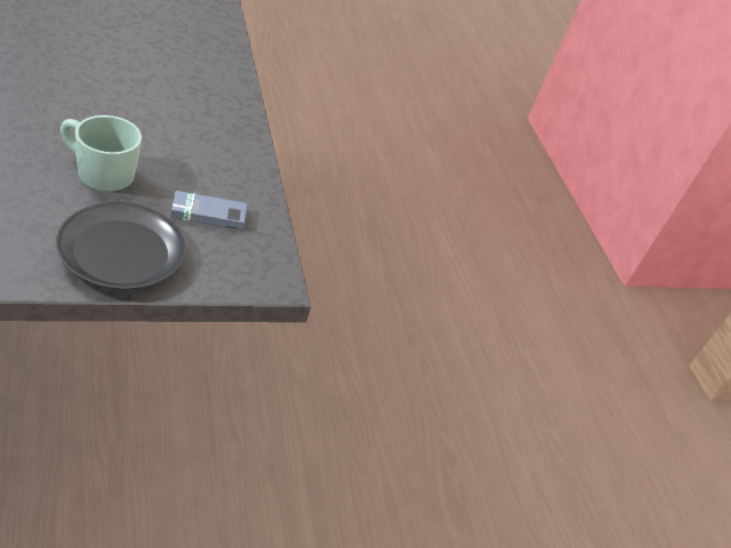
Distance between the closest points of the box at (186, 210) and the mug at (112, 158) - 0.05 metres
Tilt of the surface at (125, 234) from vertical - 90 degrees
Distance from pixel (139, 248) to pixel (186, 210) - 0.08 metres
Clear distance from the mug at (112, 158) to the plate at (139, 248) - 0.04 metres
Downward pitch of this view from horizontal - 42 degrees
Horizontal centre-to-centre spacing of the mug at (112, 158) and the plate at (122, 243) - 0.14 metres
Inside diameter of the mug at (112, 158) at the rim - 0.07 metres
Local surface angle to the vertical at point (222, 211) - 89 degrees
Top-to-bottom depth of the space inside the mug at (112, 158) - 0.05 metres
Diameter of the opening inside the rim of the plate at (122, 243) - 0.13 metres
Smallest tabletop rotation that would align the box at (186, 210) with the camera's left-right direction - 1 degree
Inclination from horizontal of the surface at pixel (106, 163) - 87 degrees
